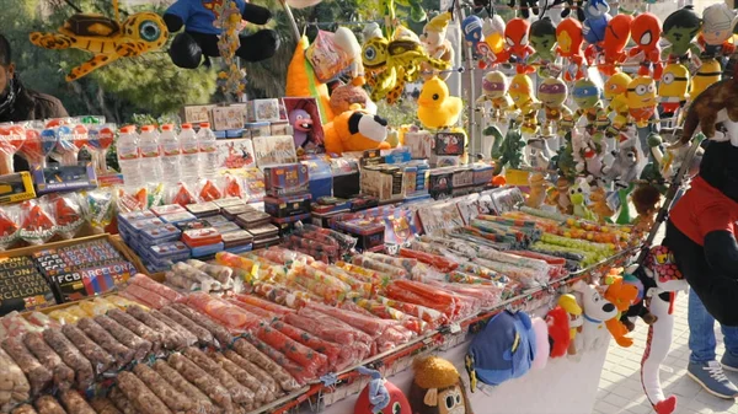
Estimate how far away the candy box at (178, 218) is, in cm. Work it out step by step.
Endpoints: (163, 220), (194, 215)
Real size: about 17.2 cm
Apparent size = sqrt((194 - 163)^2 + (220 - 215)^2) = 31 px
Focal length: about 550 px
Depth = focal length * real size / apparent size = 550 * 17.2 / 31 = 305.2 cm
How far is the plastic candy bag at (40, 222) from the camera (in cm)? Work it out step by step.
Endpoints: (34, 200), (34, 244)
Real size: about 23.2 cm
Apparent size = 244 - 200 = 44 px
Depth = focal length * real size / apparent size = 550 * 23.2 / 44 = 290.0 cm
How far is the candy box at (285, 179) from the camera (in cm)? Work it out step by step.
Endpoints: (263, 179), (309, 179)
Real size: about 26.3 cm
Apparent size = 309 - 263 = 46 px
Depth = focal length * real size / apparent size = 550 * 26.3 / 46 = 314.5 cm
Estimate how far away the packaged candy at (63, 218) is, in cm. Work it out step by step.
Endpoints: (53, 194), (70, 238)
Real size: about 25.7 cm
Apparent size = sqrt((70 - 53)^2 + (238 - 194)^2) = 47 px
Depth = focal length * real size / apparent size = 550 * 25.7 / 47 = 300.7 cm
